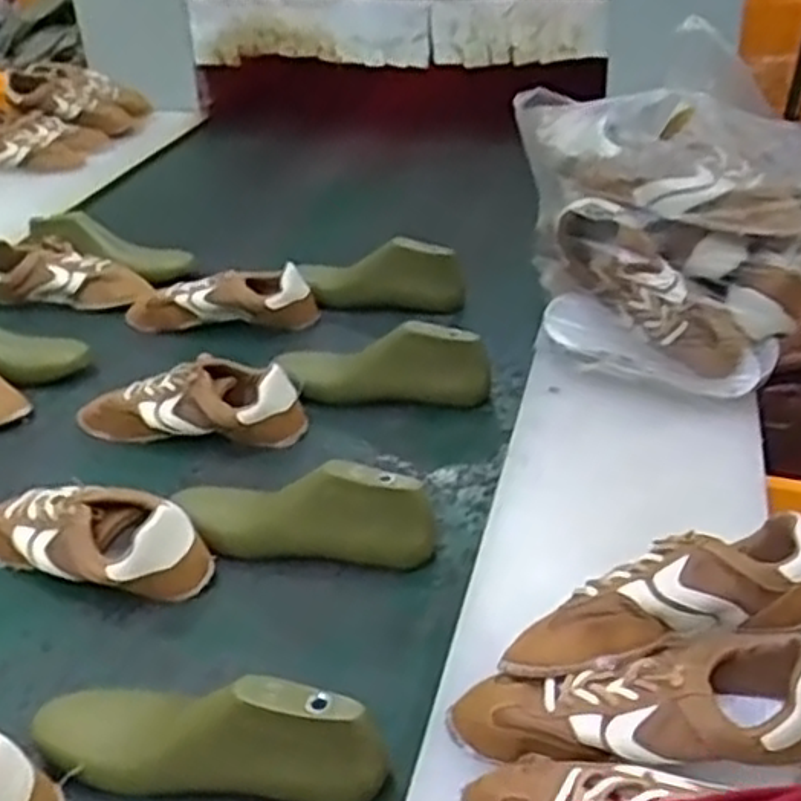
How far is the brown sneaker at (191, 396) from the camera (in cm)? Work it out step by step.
Opposite edges: (77, 412), (308, 419)
Physical size parallel to the image plane ≈ 25.1 cm
Size in pixels = √((308 - 77)² + (419 - 412)²) = 231 px
Focal length ≈ 960 px
Depth = focal length · physical size / size in pixels = 960 · 25.1 / 231 = 104.3 cm
